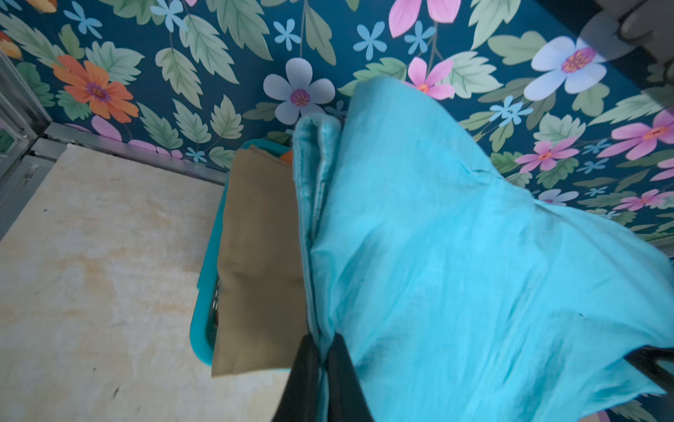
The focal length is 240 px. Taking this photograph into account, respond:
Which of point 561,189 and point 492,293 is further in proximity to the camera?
point 561,189

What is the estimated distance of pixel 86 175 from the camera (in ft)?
1.064

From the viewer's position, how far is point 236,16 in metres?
0.229

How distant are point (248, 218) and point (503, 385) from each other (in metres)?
0.272

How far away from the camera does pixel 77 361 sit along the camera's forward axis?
0.837 ft

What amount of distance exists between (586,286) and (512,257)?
0.088m

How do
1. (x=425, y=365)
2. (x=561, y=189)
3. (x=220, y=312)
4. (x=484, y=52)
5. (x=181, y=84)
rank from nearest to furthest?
1. (x=425, y=365)
2. (x=220, y=312)
3. (x=484, y=52)
4. (x=181, y=84)
5. (x=561, y=189)

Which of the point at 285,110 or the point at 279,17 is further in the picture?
the point at 285,110

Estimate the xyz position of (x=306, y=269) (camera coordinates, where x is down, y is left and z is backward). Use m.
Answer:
(0.022, 0.009, -0.095)

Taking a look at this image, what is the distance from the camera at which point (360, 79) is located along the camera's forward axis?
27.6 centimetres

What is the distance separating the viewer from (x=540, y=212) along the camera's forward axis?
205 millimetres

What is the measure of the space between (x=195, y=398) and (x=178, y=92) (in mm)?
354

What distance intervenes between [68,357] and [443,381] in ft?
1.226

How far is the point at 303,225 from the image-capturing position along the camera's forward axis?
10.2cm

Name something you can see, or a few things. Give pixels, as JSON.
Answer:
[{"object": "tan pants", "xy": [262, 255]}]

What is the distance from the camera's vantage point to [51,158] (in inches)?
12.98

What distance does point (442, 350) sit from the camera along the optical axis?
5.86 inches

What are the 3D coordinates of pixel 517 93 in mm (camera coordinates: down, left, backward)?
(-133, -229, -283)
